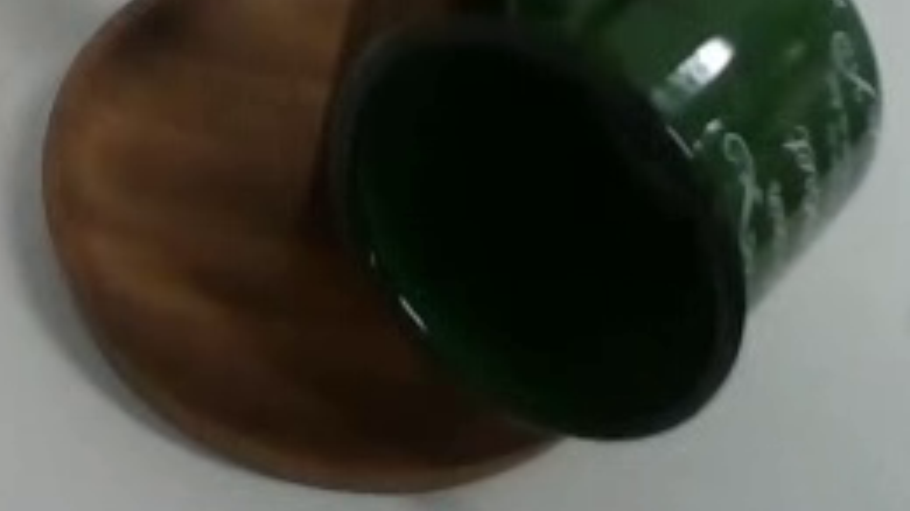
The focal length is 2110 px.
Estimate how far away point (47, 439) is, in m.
0.448
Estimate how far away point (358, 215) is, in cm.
42.0
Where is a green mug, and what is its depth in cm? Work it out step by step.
Location: (586, 173)
Edge pixels: (472, 21), (777, 272)
Size in pixels = sqrt((777 - 472)^2 + (272 - 21)^2) = 395 px
Physical size: about 7.4 cm
Depth = focal length * physical size / size in pixels = 2110 * 7.4 / 395 = 39.5 cm
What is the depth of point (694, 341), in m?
0.388
